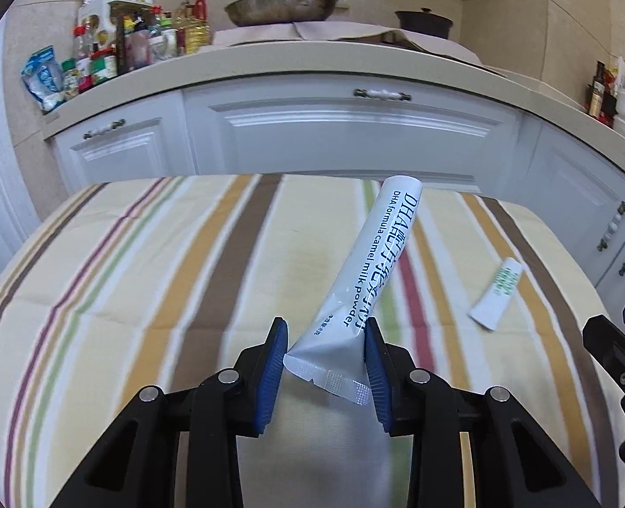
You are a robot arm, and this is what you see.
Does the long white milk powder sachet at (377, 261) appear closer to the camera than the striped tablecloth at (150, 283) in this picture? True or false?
True.

